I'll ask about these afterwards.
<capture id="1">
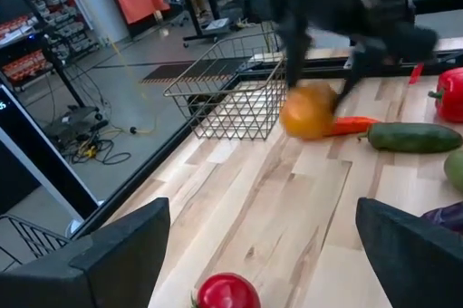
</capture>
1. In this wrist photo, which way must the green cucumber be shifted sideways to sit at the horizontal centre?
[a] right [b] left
[b] left
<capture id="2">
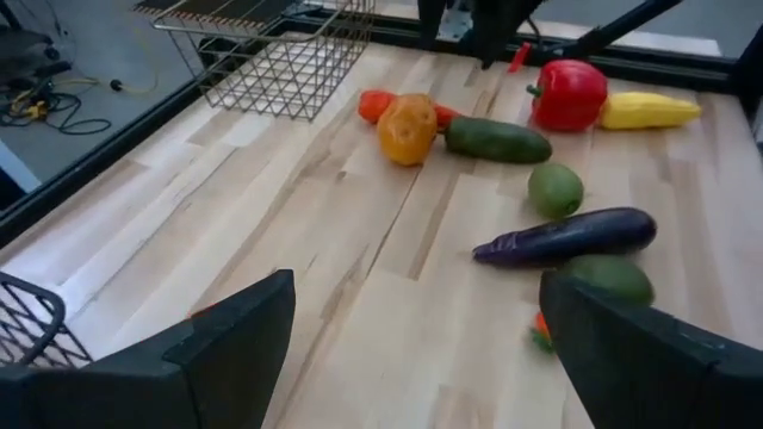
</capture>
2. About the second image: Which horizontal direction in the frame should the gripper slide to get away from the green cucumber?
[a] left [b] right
[a] left
